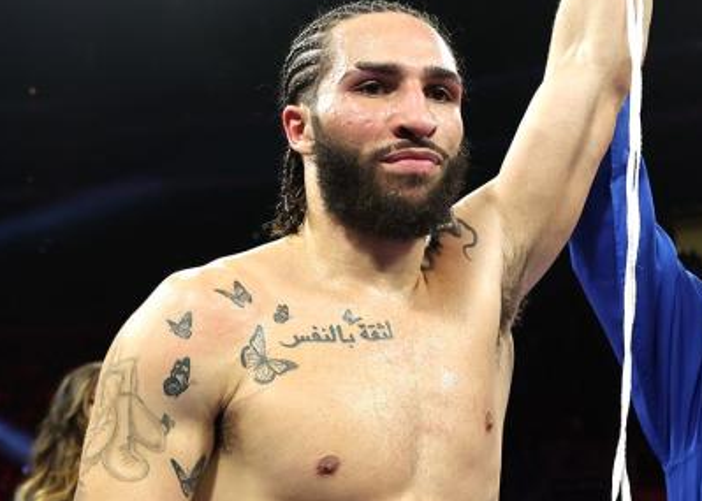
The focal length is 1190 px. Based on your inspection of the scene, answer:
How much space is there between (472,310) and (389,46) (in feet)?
1.11

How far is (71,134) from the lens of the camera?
41.6 ft

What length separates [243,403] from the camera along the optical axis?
1.30 meters

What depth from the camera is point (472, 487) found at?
137cm

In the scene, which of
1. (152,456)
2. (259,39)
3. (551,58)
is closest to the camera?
(152,456)

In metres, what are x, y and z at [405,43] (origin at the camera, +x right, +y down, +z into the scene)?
(0.07, -0.25, 1.45)

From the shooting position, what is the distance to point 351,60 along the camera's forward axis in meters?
1.45

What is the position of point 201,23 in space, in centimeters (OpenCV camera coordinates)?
(-144, -219, 1158)

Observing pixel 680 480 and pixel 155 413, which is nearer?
pixel 155 413

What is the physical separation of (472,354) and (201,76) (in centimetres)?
1114

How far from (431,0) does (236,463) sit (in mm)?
9541

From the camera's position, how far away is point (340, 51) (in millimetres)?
1467

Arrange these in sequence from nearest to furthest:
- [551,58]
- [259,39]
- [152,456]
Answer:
[152,456] < [551,58] < [259,39]

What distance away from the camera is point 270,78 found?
11.4 m

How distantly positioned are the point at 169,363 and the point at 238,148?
11.5 m

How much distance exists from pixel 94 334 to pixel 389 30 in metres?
10.9

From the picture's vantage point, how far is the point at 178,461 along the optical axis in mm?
1272

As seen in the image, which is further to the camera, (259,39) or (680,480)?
(259,39)

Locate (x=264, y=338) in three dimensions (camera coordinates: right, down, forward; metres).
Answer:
(-0.10, 0.10, 1.34)

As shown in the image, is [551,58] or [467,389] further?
[551,58]

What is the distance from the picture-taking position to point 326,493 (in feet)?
4.18

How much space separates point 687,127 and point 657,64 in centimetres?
63

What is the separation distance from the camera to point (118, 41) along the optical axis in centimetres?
1175
